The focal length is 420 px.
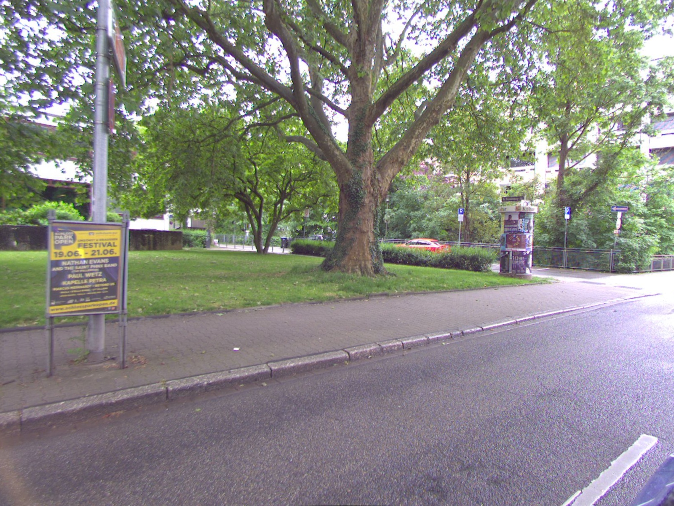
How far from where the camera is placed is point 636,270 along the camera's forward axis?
22.0m

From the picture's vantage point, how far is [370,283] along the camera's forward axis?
1078 centimetres

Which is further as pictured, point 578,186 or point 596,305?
point 578,186

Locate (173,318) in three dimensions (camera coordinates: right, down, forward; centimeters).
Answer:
(-268, 103, 696)

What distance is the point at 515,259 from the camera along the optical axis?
16120 millimetres

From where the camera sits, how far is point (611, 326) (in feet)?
26.2

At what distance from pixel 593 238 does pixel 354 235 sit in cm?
1815

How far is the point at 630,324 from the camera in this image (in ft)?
27.3

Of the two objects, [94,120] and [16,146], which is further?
[16,146]

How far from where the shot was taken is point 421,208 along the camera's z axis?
113 ft

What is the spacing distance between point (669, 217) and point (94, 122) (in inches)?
1452

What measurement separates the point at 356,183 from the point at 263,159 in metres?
15.6

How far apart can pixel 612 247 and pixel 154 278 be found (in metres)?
22.6

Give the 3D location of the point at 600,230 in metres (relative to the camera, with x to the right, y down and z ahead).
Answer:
(18.86, -1.53, 29.50)

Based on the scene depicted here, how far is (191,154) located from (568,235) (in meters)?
22.1

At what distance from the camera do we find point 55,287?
4.24 meters

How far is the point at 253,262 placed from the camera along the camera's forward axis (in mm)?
17635

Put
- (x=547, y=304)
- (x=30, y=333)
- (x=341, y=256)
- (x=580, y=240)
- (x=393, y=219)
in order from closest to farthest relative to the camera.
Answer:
(x=30, y=333) < (x=547, y=304) < (x=341, y=256) < (x=580, y=240) < (x=393, y=219)

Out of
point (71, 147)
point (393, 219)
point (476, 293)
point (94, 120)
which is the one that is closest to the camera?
point (94, 120)

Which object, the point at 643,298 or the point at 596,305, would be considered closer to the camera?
the point at 596,305

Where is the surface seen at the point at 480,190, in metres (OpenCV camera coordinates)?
(11.57, -4.85, 33.28)

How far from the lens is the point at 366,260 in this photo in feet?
40.2

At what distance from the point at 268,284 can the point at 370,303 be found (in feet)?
8.83
